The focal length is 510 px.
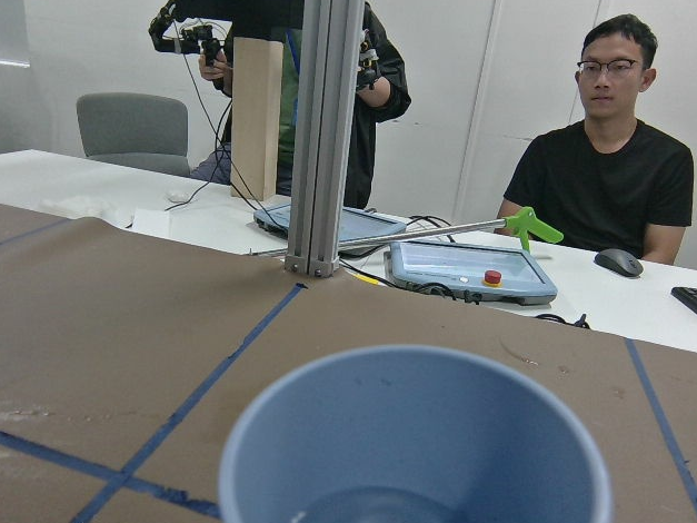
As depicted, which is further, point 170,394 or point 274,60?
point 274,60

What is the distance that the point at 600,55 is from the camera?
137.3cm

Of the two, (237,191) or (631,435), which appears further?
(237,191)

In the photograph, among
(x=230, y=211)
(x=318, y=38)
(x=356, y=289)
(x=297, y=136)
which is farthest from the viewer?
(x=230, y=211)

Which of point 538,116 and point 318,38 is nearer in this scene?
point 318,38

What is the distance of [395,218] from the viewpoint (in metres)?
1.264

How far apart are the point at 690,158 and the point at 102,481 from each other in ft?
5.098

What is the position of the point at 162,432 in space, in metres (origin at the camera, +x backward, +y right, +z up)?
(-0.389, -0.140, -0.129)

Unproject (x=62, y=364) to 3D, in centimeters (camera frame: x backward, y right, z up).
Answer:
(-45.3, -25.1, -9.0)

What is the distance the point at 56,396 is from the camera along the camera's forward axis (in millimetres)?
414

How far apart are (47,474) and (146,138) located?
2.106 meters

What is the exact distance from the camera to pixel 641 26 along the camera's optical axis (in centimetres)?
134.1

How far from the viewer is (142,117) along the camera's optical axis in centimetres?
219.3

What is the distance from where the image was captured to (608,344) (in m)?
0.595

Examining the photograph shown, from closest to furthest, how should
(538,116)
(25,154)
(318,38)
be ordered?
(318,38), (25,154), (538,116)

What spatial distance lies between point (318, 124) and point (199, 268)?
0.242m

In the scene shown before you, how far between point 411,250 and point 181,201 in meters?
0.604

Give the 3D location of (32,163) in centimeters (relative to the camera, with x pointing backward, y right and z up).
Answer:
(-147.1, -90.1, 28.1)

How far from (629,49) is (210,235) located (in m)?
1.168

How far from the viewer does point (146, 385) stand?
17.29 inches

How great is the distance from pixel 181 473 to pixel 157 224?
836 millimetres

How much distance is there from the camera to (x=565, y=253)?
121.4 centimetres

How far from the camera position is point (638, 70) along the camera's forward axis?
4.447 ft
